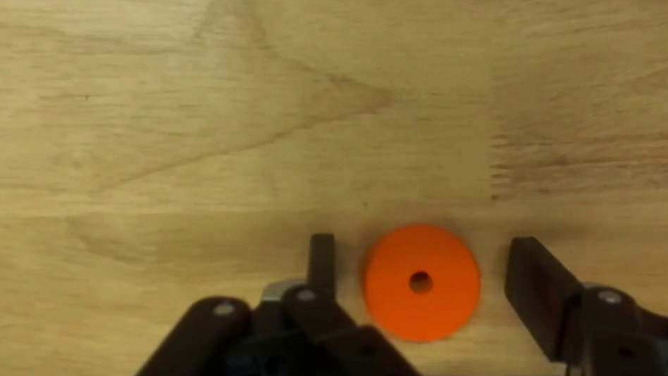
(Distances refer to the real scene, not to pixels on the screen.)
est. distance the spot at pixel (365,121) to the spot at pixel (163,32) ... 7.1 cm
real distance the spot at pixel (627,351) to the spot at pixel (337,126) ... 10.3 cm
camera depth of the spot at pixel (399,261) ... 15.9 cm
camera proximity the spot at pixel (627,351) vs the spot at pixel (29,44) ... the spot at pixel (627,351)
